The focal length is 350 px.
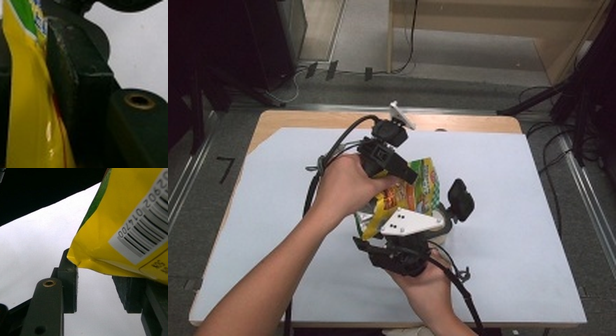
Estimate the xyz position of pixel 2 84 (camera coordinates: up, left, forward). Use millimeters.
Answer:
(0, 20, 86)

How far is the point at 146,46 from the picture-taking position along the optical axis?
366 mm

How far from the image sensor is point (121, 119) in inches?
3.02

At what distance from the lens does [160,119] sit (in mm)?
78

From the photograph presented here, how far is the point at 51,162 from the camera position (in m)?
0.085

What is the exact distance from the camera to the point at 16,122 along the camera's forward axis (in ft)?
0.274

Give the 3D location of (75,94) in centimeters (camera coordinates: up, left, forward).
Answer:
(-0.2, 0.2, 8.5)

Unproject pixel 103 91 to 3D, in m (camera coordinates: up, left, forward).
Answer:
(-0.002, -0.004, 0.087)

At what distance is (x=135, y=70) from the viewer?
35.7 centimetres

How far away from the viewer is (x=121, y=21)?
0.351 metres

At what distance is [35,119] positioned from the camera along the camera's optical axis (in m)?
0.086

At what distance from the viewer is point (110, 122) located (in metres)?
0.082
